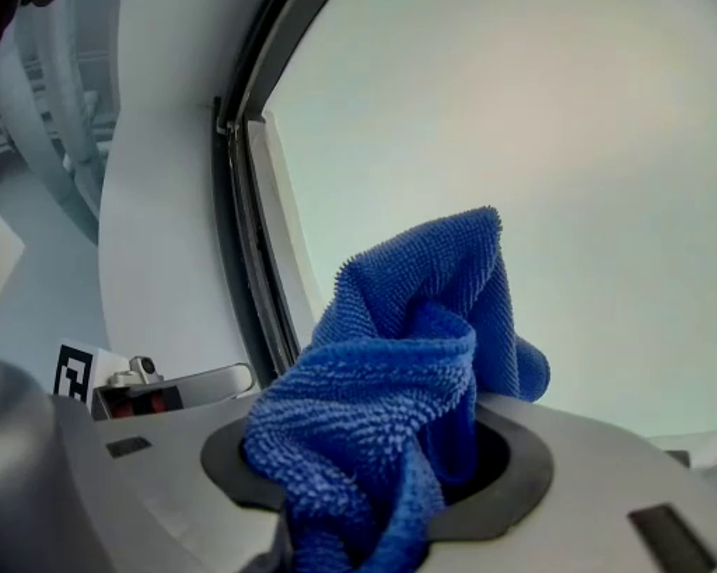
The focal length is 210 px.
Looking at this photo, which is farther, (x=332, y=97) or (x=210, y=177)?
(x=210, y=177)

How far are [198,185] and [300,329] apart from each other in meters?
0.399

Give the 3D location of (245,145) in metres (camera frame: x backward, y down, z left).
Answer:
(-0.387, -0.312, 0.256)

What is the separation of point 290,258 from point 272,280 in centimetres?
5.8

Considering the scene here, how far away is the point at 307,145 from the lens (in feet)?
1.008

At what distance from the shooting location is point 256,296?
0.369 m

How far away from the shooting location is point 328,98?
0.247 m

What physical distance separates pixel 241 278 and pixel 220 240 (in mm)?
92

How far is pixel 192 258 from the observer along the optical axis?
36.7 centimetres

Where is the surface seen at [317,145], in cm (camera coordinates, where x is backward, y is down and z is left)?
(-28.8, -21.9, 6.7)

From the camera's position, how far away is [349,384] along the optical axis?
0.206 feet

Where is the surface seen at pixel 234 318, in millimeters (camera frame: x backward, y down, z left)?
(-397, 67, 251)

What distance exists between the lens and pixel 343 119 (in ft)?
0.776

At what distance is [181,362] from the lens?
320mm

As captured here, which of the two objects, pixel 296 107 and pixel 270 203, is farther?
pixel 270 203

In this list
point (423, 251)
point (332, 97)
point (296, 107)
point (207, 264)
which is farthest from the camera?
point (207, 264)

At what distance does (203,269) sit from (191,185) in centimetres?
19.9

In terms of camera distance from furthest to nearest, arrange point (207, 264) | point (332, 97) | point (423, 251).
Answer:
point (207, 264) → point (332, 97) → point (423, 251)

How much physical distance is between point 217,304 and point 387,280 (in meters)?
0.428

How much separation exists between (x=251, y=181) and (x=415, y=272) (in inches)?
17.71

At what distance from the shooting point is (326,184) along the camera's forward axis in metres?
0.292

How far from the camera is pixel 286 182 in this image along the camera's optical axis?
0.382 metres

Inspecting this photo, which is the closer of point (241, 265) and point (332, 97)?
point (332, 97)
